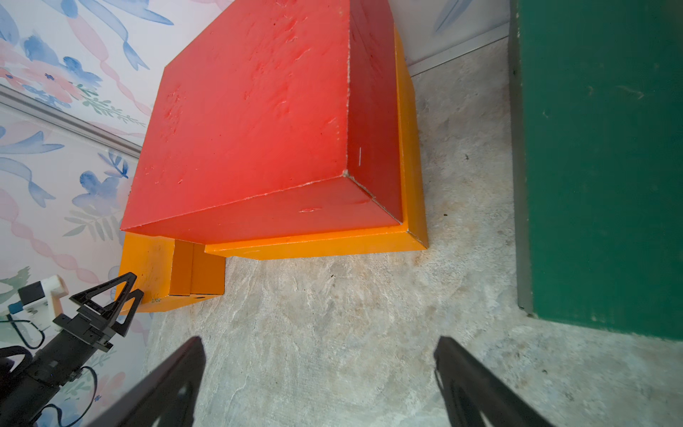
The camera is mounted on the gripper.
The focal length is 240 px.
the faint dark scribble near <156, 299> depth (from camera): 0.453 m
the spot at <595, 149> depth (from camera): 0.168 m
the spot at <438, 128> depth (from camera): 0.355 m
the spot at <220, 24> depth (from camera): 0.296 m
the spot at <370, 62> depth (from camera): 0.194 m
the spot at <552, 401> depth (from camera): 0.229 m
